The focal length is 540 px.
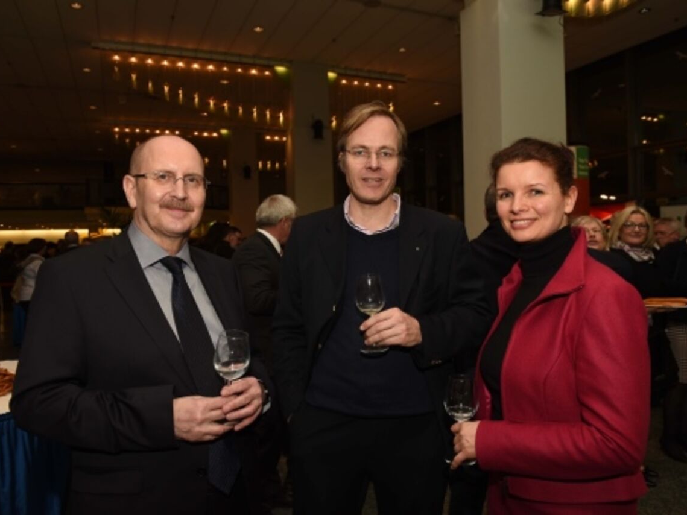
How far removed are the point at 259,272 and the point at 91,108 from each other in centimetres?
1194

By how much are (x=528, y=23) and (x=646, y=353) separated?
17.6 ft

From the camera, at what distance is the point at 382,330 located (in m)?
1.58

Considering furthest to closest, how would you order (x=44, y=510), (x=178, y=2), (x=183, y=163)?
(x=178, y=2)
(x=44, y=510)
(x=183, y=163)

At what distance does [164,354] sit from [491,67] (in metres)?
5.27

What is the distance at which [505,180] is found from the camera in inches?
61.9

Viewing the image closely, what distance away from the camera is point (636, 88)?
32.6ft

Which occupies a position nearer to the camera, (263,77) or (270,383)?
(270,383)

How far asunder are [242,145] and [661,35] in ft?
31.8

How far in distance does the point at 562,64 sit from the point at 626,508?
221 inches

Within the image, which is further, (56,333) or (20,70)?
(20,70)

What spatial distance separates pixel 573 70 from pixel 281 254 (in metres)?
9.76

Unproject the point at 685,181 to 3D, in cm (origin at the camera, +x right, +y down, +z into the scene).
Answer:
(590, -131, 926)

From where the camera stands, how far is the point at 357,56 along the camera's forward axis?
31.9ft

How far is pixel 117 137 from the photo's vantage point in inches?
644

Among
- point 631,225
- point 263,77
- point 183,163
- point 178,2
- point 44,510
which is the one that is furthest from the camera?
point 263,77

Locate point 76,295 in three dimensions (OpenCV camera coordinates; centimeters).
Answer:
(-71, 10, 145)

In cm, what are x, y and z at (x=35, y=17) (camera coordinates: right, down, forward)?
(-439, -342, 777)

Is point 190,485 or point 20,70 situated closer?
point 190,485

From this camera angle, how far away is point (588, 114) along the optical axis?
436 inches

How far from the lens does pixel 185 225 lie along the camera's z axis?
5.47 ft

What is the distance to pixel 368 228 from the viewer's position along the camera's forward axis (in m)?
1.93

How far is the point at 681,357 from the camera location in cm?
394
